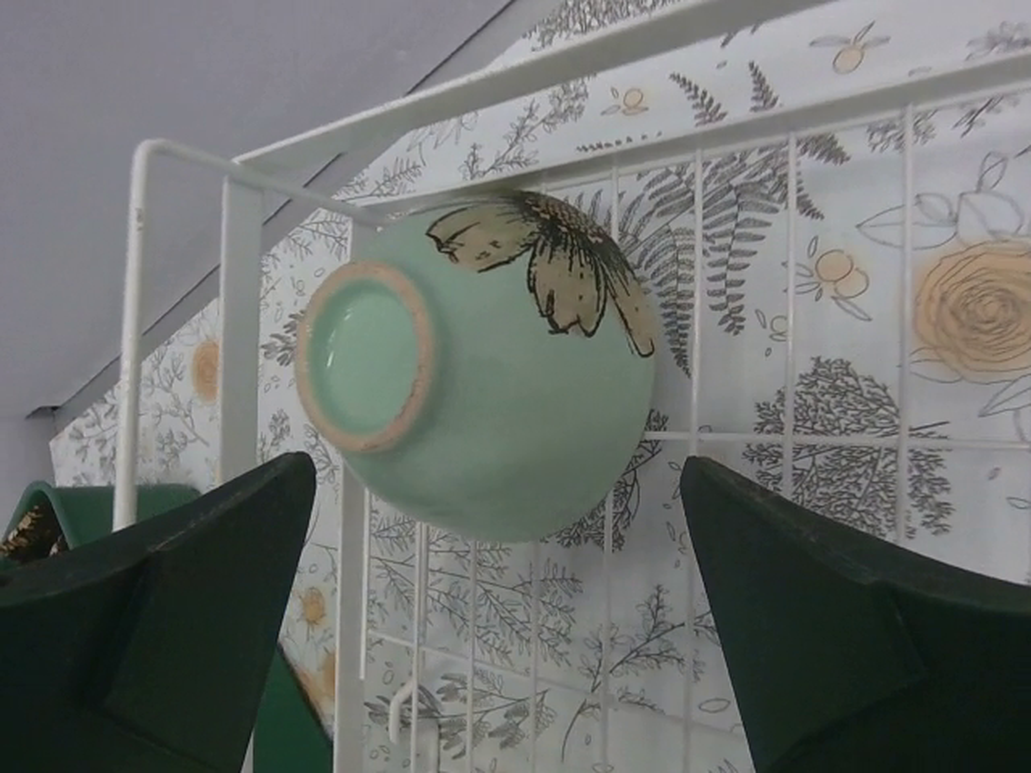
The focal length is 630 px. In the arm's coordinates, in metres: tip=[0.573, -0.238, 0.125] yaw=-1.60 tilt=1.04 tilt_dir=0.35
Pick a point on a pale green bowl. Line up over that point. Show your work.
Pale green bowl: pixel (485, 363)
Spot straight below the gripper: (544, 464)
Error right in the image ~ -0.008 m
Error up in the image ~ 0.026 m
Image right, in the arm's axes = (cos(yaw), sin(yaw)) = (cos(-1.60), sin(-1.60)) = (-0.029, -1.000)
Image up, in the arm's axes = (-sin(yaw), cos(yaw)) = (1.000, -0.029)
Move = error right * image right + error up * image up = -0.008 * (-0.029, -1.000) + 0.026 * (1.000, -0.029) = (0.026, 0.007) m
Goal = tip + move = (0.573, -0.238) + (0.026, 0.007) = (0.599, -0.231) m
Distance to move = sqrt(0.026**2 + 0.007**2) = 0.027 m
Already lined up (within 0.02 m)? 0.027 >= 0.02, so no
